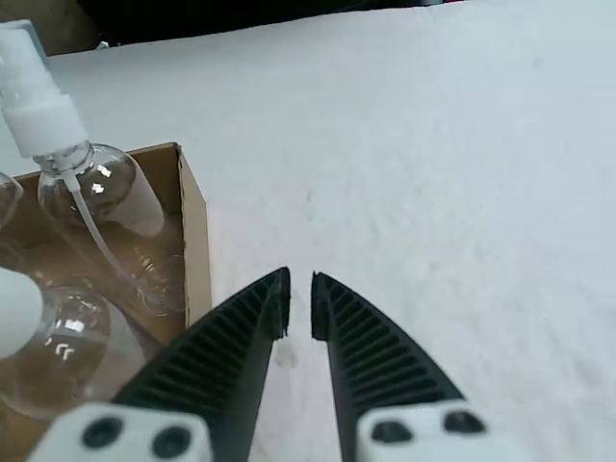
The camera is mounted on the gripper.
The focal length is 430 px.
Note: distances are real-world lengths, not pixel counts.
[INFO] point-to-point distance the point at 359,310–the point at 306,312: 140 mm
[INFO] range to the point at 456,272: 263 mm
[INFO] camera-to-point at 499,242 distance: 275 mm
